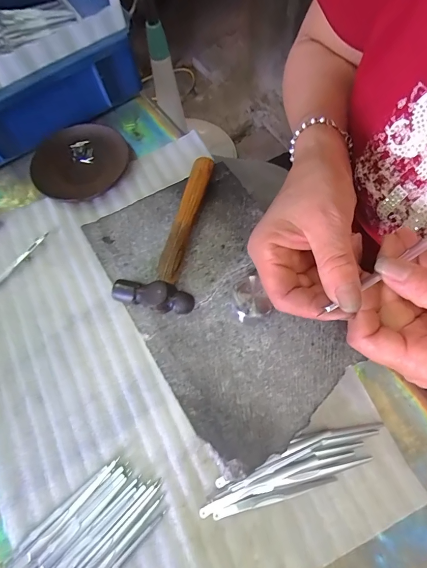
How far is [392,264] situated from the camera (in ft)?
0.616

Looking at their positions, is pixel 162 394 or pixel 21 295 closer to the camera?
pixel 162 394

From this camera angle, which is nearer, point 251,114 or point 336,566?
point 336,566

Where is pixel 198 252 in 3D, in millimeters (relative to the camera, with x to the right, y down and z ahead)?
(-13, -27, 284)

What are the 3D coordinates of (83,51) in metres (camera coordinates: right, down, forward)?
(-0.141, -0.254, 0.364)

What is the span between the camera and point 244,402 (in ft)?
0.758

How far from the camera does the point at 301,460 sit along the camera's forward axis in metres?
0.259

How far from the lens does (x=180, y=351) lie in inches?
9.79

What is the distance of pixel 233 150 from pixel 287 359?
1.004 metres

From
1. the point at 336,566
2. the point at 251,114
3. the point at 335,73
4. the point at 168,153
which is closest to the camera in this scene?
the point at 336,566

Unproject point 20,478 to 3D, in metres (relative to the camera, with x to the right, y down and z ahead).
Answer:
(-0.165, 0.167, 0.271)

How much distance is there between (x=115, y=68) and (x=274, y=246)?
0.339 metres

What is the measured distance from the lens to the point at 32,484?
0.880 feet

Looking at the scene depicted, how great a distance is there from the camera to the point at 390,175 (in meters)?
0.228

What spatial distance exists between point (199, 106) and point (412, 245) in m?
1.256

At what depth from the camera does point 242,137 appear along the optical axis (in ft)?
3.906

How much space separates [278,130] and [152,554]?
3.891 ft

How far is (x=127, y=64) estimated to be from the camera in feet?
1.316

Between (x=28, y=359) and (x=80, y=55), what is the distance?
13.01 inches

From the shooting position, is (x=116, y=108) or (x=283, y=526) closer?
(x=283, y=526)

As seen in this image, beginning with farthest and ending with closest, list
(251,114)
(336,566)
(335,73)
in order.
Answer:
(251,114) > (335,73) > (336,566)

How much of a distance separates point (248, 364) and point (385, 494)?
15.7 centimetres

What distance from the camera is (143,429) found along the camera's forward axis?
27.9cm
